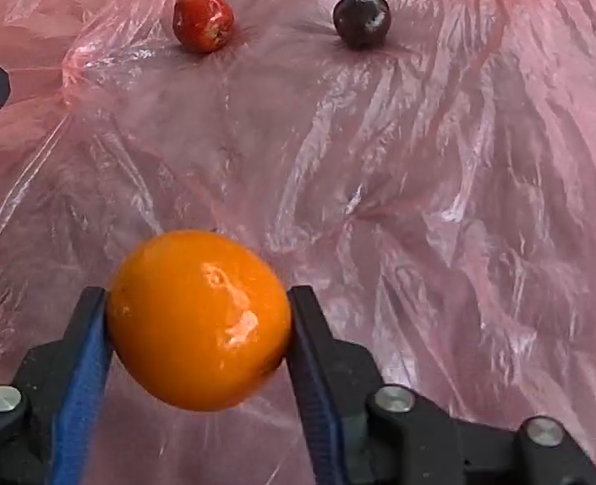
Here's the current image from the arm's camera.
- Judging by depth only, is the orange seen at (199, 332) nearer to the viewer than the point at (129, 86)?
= yes
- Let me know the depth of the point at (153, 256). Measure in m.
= 0.107
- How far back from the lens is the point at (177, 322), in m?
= 0.099
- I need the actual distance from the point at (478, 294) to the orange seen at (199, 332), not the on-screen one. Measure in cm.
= 9.6
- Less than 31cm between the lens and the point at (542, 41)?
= yes
